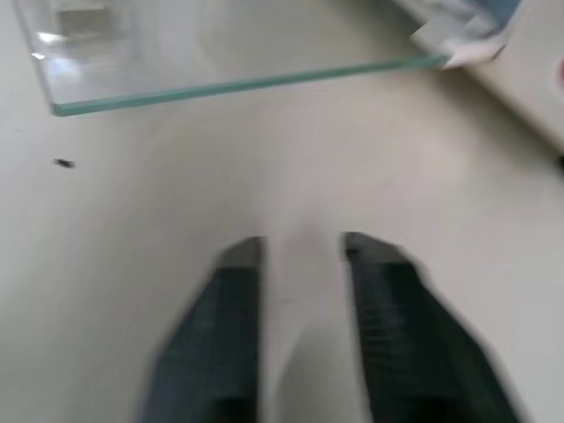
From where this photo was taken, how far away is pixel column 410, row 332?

Roughly 68 mm.

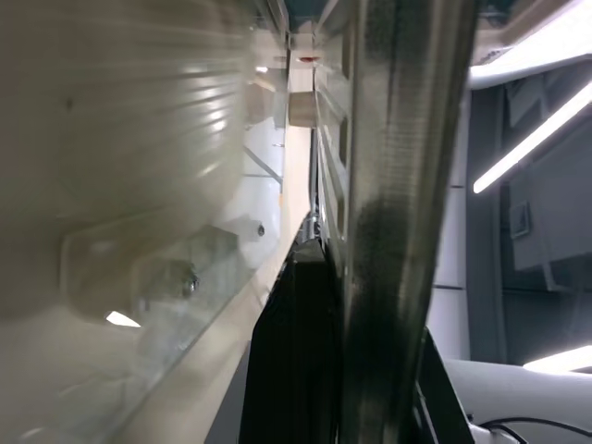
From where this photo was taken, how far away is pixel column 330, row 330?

Roughly 61 mm.

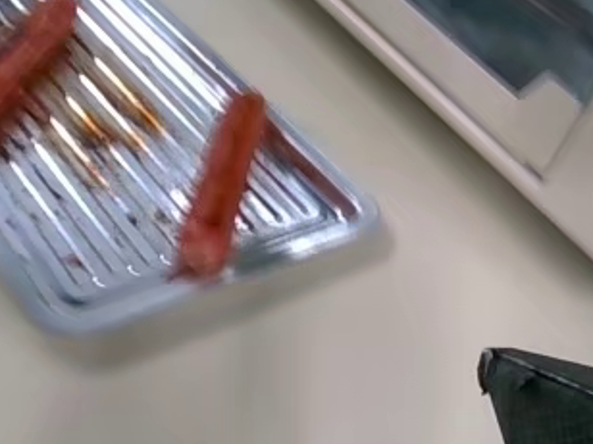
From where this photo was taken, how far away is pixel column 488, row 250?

Roughly 318 mm.

